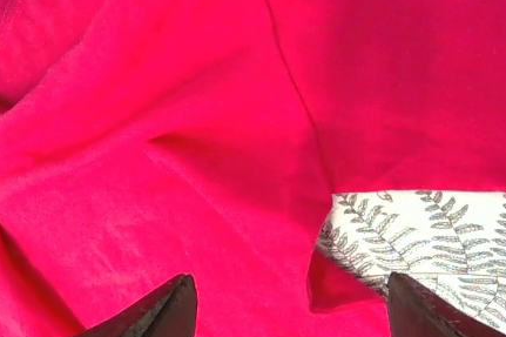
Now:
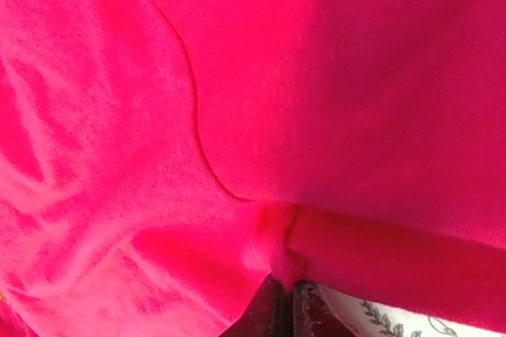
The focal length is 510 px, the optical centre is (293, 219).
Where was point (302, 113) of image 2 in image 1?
[332, 28]
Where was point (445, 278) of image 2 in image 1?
[395, 148]
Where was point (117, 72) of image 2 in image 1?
out of view
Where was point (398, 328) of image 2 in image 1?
[353, 196]
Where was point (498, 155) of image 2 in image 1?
[440, 65]
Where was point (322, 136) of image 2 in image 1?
[341, 44]
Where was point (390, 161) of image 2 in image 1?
[378, 64]
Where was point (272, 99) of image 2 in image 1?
[316, 16]
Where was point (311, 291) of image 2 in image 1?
on the gripper
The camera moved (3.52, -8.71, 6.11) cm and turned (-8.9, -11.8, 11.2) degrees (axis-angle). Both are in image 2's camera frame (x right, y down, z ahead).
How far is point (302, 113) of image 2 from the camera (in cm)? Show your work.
Match in image 1: (332, 28)
Lens distortion: small
Without the rotation = (332, 28) rotated by (8.9, 11.8, -11.2) degrees = (397, -92)
Parallax in y = -92 - 113 = -205 px
Pixels from centre = -92 - 219 = -311 px
Depth = (focal length * move down - pixels from centre * move ahead) / parallax = (510 * (-8.71) - (-311) * 6.11) / (-205) = (-4442.1 - (-1900.21)) / (-205) = -2541.89 / (-205) = 12.4 cm
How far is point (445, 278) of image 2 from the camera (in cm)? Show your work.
Match in image 1: (395, 148)
Lens distortion: small
Without the rotation = (395, 148) rotated by (8.9, 11.8, -11.2) degrees = (490, 26)
Parallax in y = 26 - 278 = -252 px
Pixels from centre = 26 - 219 = -193 px
Depth = (focal length * move down - pixels from centre * move ahead) / parallax = (510 * (-8.71) - (-193) * 6.11) / (-252) = (-4442.1 - (-1179.23)) / (-252) = -3262.87 / (-252) = 12.9 cm
